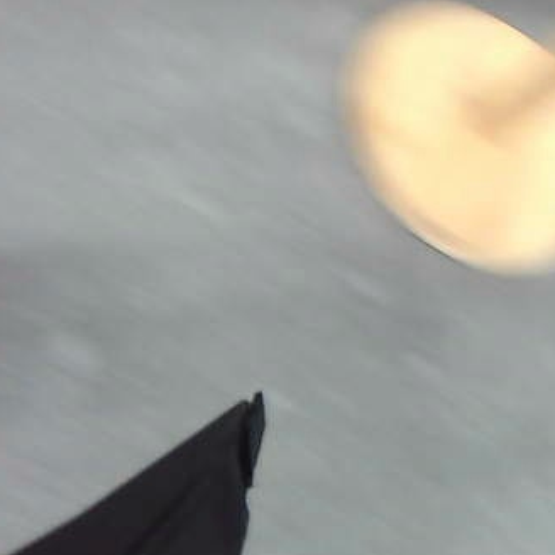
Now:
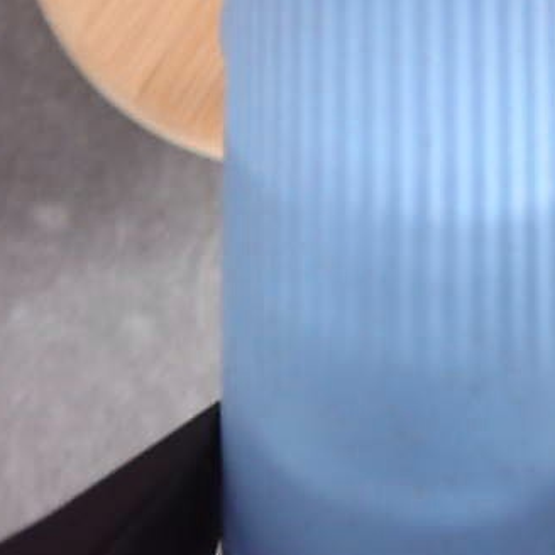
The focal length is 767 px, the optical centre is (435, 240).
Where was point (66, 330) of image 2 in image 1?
[386, 370]
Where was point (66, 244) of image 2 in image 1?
[382, 311]
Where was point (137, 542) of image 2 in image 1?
on the gripper
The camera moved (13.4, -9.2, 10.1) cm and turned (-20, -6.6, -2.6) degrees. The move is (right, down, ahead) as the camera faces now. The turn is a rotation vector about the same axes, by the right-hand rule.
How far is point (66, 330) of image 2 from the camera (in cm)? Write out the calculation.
In image 1: (386, 370)
Lens distortion: small
Without the rotation = (386, 370) rotated by (20, 6.6, 2.6) degrees = (476, 99)
Parallax in x = 476 - 66 = 410 px
Pixels from centre = 476 - 435 = 41 px
Depth = (focal length * move right - pixels from centre * move ahead) / parallax = (767 * 13.4 - 41 * 10.1) / 410 = (10277.8 - 414.1) / 410 = 9863.7 / 410 = 24.1 cm
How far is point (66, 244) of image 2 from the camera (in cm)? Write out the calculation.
In image 1: (382, 311)
Lens distortion: small
Without the rotation = (382, 311) rotated by (20, 6.6, 2.6) degrees = (474, 38)
Parallax in x = 474 - 66 = 408 px
Pixels from centre = 474 - 435 = 39 px
Depth = (focal length * move right - pixels from centre * move ahead) / parallax = (767 * 13.4 - 39 * 10.1) / 408 = (10277.8 - 393.9) / 408 = 9883.9 / 408 = 24.2 cm
